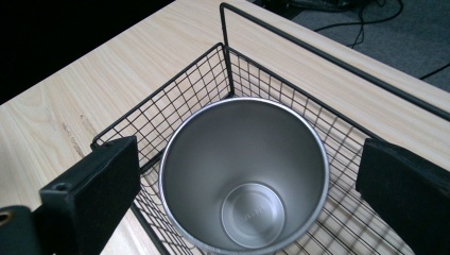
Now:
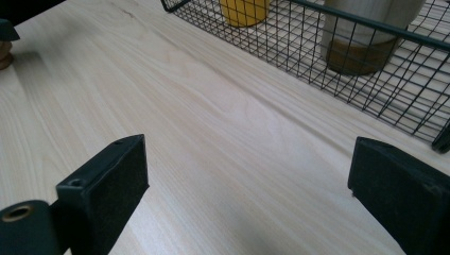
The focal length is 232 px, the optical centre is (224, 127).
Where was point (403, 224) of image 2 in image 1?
on the gripper
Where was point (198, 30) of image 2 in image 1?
[181, 232]
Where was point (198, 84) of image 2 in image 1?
out of view
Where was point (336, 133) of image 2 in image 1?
out of view
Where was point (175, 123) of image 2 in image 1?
out of view
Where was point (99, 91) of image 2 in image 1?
out of view
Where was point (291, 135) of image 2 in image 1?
out of view
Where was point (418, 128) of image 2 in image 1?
out of view
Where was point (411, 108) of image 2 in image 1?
out of view
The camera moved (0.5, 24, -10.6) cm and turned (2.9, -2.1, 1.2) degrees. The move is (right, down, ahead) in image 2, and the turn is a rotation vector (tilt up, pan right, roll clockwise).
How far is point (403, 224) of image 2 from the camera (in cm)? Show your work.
Match in image 1: it moves with the camera, so can't triangulate
Depth by eye ≈ 6.9 cm
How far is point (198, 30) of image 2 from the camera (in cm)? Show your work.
Match in image 1: (181, 232)
Lens distortion: small
Corrected for the turn = (181, 232) rotated by (-2.9, 2.1, -1.2) degrees = (191, 247)
Disparity in y = 247 - 30 = 217 px
Pixels from centre = 247 - 127 = 120 px
Depth = (focal length × move down - pixels from centre × move ahead) / disparity = (232 × 24 - 120 × (-10.6)) / 217 = (5568 - (-1272)) / 217 = 6840 / 217 = 31.5 cm
